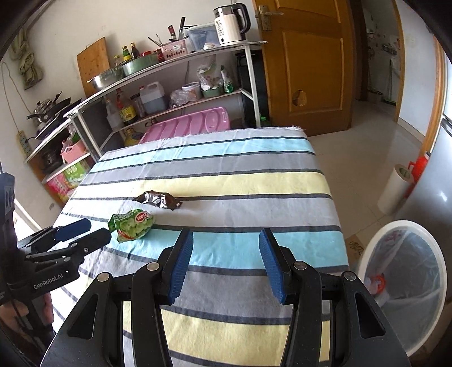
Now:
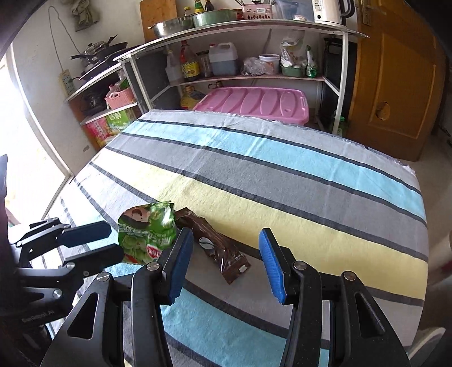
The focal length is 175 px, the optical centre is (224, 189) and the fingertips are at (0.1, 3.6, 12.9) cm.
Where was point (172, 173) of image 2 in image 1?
[132, 181]
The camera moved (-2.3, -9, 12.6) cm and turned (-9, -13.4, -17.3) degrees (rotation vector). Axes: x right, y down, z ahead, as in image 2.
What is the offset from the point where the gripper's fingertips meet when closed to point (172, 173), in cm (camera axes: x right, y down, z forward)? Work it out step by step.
Same point in image 1: (132, 181)
Lens distortion: too large to triangulate
Estimated depth ≈ 21.7 cm
Right of the camera ≈ -6.7 cm
Down from the camera ≈ -2.1 cm
From the fingertips = (right, down, depth) − fingertips = (-6.7, -2.1, 21.7) − (0.1, 3.6, 12.9) = (-6.8, -5.7, 8.8) cm
Would the fingertips close on that exact spot? no
